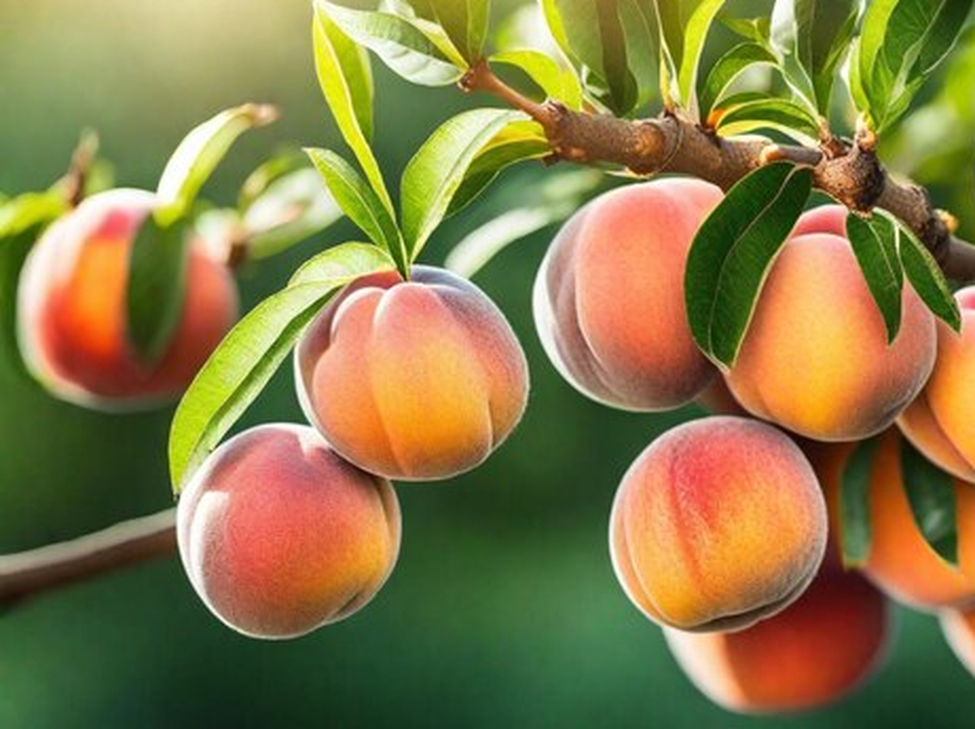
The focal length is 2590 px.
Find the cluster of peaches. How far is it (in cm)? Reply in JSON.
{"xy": [885, 391], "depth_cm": 76.8}
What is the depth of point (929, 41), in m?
0.778
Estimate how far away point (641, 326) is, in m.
0.779
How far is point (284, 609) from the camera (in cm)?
76.5
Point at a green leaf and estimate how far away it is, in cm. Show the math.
Location: (259, 353)
Opposite edges: (170, 476), (356, 244)
Apparent size = √((356 − 170)² + (476 − 244)²) = 297 px
Real size ≈ 8.5 cm
Distance from the camera = focal length × real size ÷ apparent size = 2590 × 8.5 ÷ 297 = 74.1 cm
